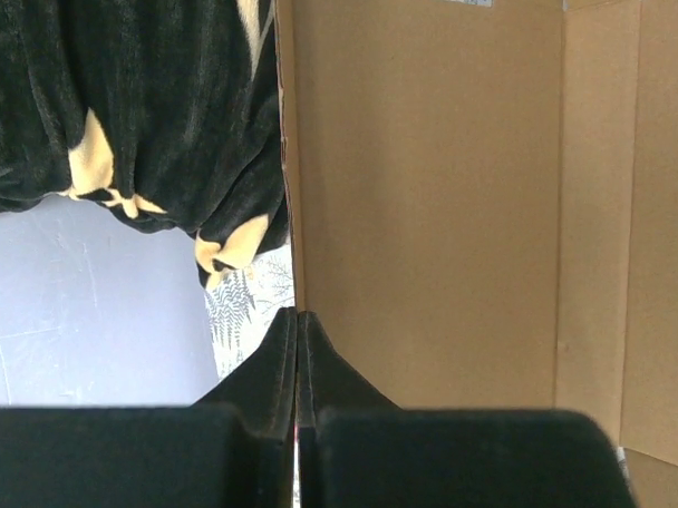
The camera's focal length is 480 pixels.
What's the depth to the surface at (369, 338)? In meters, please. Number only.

0.186

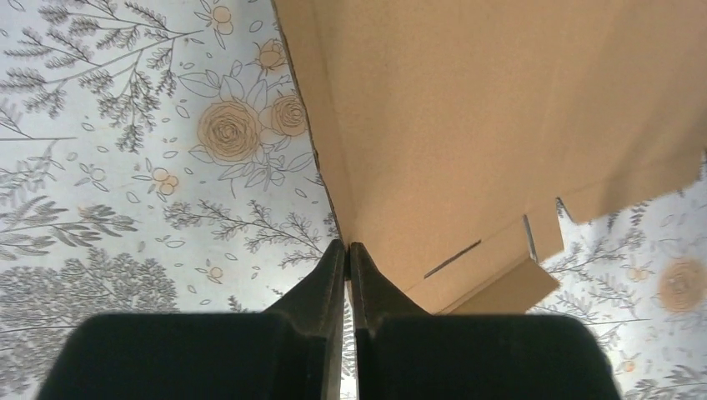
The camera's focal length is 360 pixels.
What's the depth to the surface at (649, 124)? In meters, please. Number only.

0.256

